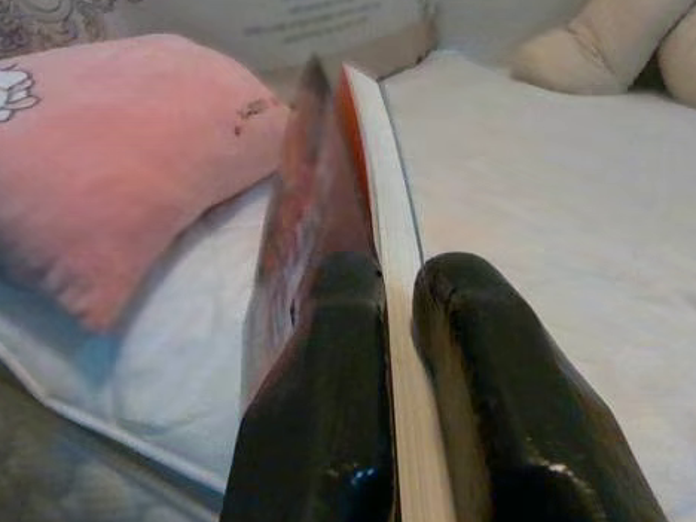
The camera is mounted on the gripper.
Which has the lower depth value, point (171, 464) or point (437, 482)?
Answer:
point (437, 482)
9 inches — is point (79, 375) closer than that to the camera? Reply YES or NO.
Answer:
NO.
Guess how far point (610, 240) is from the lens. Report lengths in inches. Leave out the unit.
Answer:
24.6
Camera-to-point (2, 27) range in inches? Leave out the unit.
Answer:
23.2
